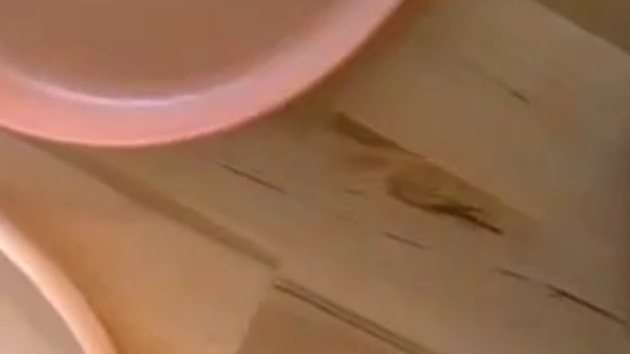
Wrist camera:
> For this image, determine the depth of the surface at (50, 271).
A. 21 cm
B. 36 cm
A
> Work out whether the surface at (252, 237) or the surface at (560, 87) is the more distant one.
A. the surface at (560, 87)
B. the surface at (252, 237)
B
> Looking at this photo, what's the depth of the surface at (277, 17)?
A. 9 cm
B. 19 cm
B
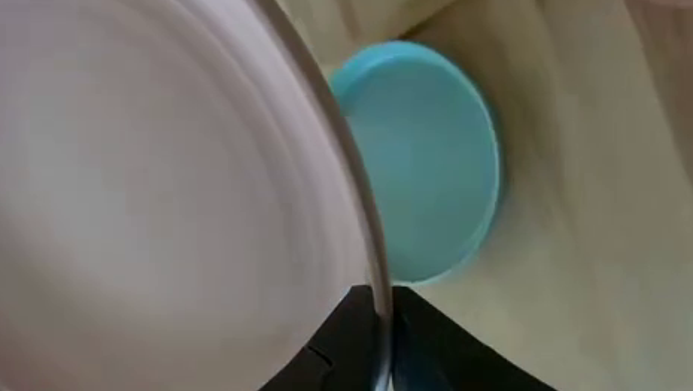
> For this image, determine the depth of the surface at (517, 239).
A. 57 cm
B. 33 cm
B
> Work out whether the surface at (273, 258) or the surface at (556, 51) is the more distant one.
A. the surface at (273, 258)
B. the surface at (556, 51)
B
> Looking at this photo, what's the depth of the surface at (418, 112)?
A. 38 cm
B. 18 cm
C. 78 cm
A
